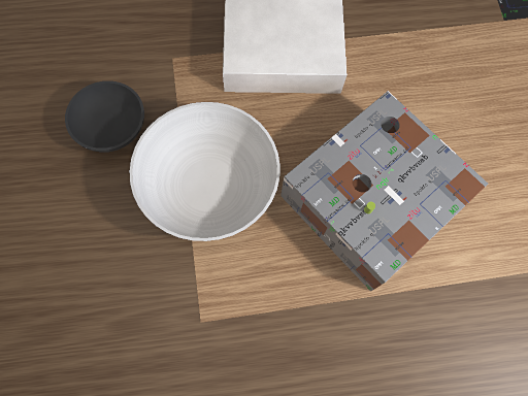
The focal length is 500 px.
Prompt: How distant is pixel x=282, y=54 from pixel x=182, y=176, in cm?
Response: 18.5

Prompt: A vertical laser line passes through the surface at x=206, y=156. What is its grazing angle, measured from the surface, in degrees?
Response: 81

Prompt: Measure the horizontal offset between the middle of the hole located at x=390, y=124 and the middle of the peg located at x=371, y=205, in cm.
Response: 10.1

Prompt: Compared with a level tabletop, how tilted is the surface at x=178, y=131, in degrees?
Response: 57

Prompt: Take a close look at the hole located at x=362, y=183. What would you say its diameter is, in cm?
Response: 2.0

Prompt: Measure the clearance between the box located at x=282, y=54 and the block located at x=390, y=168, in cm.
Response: 5.0

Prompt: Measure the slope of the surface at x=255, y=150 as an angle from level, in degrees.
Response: 54

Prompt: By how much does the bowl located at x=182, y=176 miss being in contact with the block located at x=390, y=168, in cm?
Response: 0.4

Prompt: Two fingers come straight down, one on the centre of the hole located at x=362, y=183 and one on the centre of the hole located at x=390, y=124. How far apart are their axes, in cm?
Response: 7.6

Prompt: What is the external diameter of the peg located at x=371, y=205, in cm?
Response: 0.8

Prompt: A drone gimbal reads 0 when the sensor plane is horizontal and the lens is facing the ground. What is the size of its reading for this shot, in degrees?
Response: 19

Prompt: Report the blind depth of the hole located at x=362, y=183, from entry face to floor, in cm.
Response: 1.4

